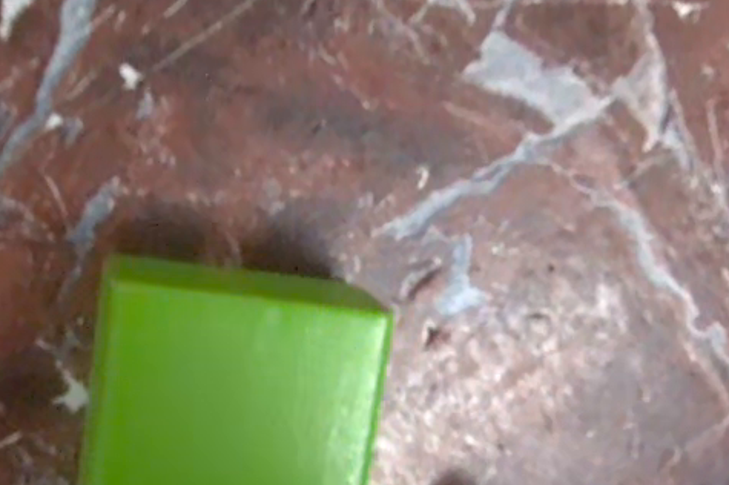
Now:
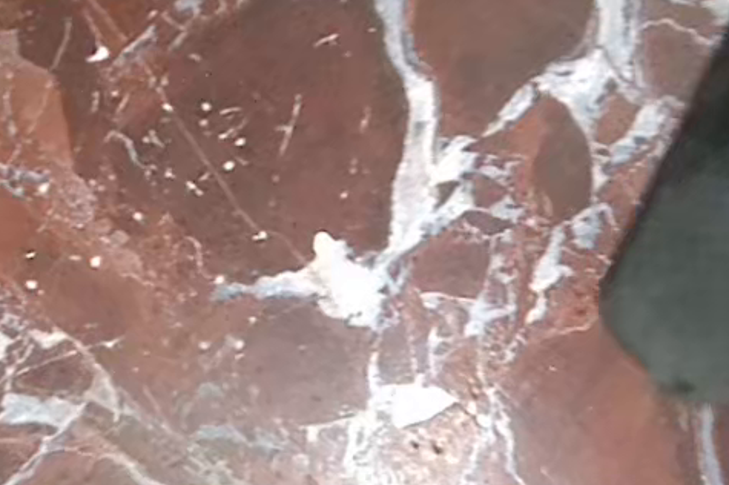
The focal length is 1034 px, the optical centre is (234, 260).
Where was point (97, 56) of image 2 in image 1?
out of view
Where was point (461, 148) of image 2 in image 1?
out of view
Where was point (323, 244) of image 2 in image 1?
out of view
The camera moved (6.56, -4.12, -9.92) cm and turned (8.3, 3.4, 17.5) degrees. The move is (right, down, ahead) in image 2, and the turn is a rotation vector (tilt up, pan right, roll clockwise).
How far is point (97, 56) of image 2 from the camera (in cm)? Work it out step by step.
In image 1: out of view, so can't triangulate
Depth ≈ 23.0 cm
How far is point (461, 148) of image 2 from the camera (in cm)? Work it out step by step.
In image 1: out of view, so can't triangulate
Depth ≈ 25.5 cm
